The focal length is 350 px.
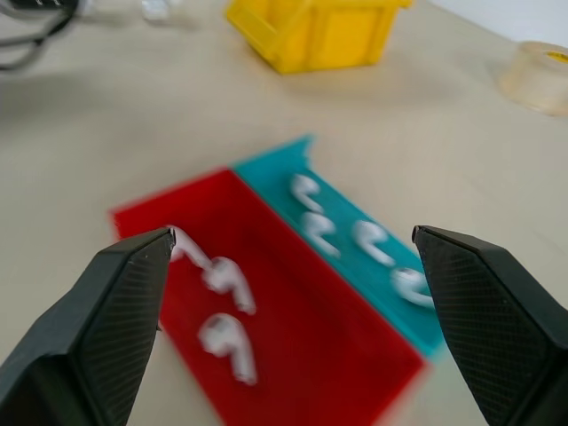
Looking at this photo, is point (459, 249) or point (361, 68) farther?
point (361, 68)

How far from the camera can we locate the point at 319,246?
219 mm

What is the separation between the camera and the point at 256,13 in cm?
38.4

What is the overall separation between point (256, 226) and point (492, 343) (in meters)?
0.16

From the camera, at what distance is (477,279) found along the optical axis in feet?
0.24

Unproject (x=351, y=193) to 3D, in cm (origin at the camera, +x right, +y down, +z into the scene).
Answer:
(5.4, -1.4, 26.9)

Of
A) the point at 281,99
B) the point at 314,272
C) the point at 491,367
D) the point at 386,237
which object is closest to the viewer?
the point at 491,367

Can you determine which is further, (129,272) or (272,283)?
(272,283)

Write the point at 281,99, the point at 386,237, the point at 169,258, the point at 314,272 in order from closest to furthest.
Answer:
the point at 169,258, the point at 314,272, the point at 386,237, the point at 281,99

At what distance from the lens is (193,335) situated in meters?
0.18

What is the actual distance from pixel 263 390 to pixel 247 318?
38mm

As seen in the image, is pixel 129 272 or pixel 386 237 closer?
pixel 129 272

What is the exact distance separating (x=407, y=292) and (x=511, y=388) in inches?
5.69

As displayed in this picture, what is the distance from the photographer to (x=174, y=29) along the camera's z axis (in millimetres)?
447

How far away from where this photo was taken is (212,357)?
0.559 feet

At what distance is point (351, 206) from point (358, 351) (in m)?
0.10

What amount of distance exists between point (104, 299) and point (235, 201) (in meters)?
0.16

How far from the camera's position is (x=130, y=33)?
1.382 feet

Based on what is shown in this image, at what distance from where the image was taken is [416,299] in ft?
0.66

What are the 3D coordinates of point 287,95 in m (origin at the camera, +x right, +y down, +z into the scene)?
(0.006, -0.123, 0.367)

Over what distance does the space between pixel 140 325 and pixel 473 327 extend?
0.07 m

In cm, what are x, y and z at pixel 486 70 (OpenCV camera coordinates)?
(29.6, -20.4, 49.8)

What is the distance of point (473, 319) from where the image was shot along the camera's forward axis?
0.07 m
